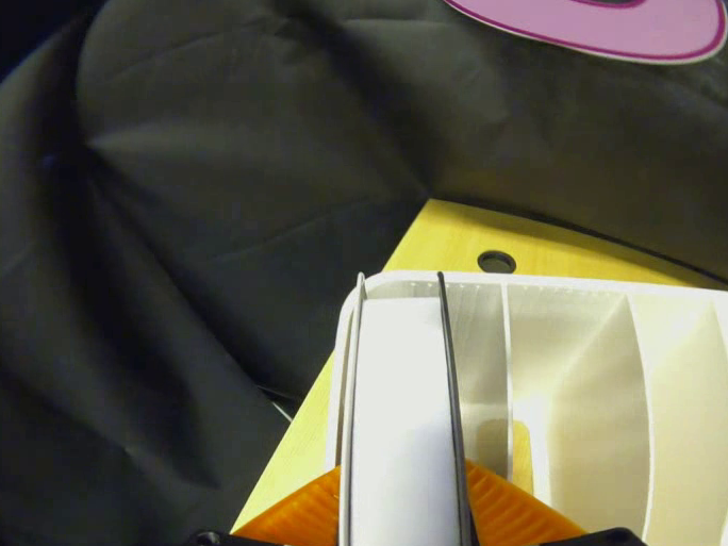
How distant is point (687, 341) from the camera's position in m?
0.161

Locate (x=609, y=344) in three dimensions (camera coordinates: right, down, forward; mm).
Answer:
(152, 46, 168)

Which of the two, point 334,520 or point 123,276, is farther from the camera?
point 123,276

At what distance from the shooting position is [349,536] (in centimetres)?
7.1

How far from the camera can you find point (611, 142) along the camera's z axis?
275 millimetres

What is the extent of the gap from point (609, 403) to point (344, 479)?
0.566 feet

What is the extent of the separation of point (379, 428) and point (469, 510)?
0.046 metres

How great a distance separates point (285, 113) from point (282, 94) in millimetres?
29

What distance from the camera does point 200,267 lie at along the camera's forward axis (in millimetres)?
410

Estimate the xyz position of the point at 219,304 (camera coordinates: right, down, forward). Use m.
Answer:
(-0.203, 0.044, 0.446)

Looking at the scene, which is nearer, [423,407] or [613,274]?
[423,407]

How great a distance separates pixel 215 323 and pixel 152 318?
99mm

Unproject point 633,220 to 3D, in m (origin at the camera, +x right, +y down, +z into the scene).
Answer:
(0.354, -0.097, 0.350)

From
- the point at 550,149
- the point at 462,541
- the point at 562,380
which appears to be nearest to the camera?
the point at 462,541

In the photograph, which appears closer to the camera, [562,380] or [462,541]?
[462,541]

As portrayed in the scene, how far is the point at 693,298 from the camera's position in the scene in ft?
0.463

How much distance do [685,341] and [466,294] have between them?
0.186 metres

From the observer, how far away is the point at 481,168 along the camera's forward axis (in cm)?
41.6

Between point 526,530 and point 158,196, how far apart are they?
441 mm

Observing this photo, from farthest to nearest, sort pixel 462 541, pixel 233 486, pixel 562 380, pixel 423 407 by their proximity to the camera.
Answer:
1. pixel 233 486
2. pixel 562 380
3. pixel 423 407
4. pixel 462 541

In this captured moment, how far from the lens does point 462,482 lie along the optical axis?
0.085 meters

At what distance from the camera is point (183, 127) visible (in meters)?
0.310

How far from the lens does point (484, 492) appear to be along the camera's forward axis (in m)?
0.087
